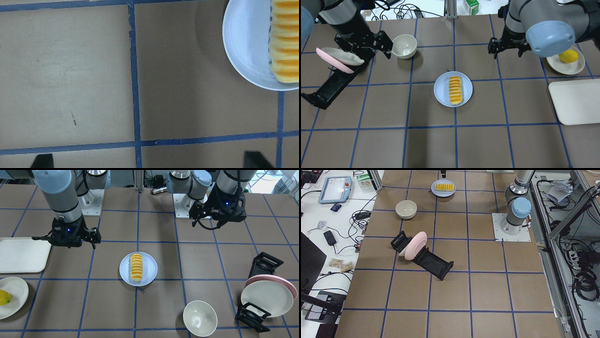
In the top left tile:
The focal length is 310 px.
The lateral shift required before the jaws line up with the bread at (x=293, y=35) is 0.231 m to the right.
The up/down move of the end effector in its own frame that lines it up with the bread at (x=293, y=35) is 0.043 m up.
Moving straight along its axis, the tool tip reaches the level of the bread at (x=293, y=35) after 0.294 m.
